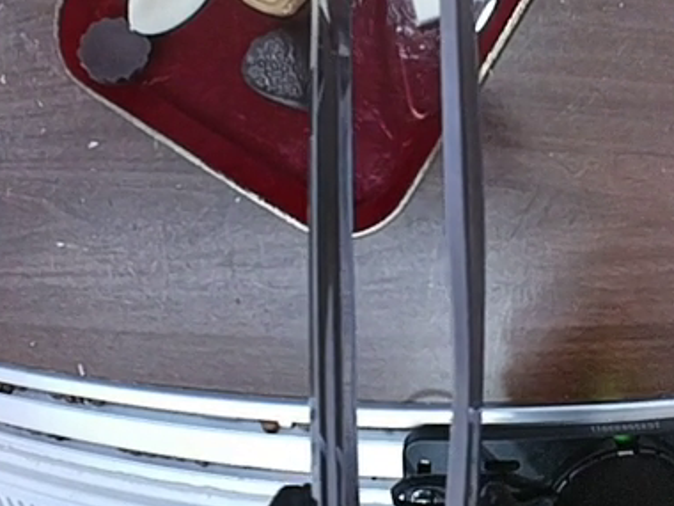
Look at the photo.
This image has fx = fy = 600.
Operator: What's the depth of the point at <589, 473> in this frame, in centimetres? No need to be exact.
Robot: About 23 cm.
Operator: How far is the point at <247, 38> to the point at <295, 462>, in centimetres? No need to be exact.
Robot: approx 20 cm
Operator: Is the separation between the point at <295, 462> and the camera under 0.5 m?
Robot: yes
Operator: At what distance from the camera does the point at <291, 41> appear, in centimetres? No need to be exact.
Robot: Estimated at 21 cm.
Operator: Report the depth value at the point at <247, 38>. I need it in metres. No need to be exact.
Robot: Maybe 0.23 m.
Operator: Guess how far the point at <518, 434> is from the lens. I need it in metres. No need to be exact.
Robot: Around 0.26 m.
